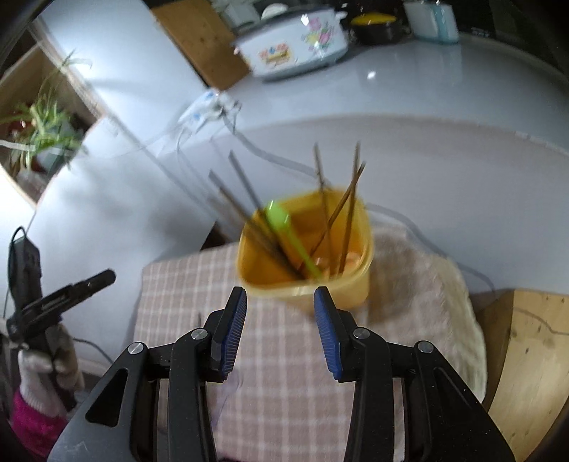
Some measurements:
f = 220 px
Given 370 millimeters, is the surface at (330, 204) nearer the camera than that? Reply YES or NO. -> YES
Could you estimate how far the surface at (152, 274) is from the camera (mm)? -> 515
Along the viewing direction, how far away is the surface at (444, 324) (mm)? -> 207
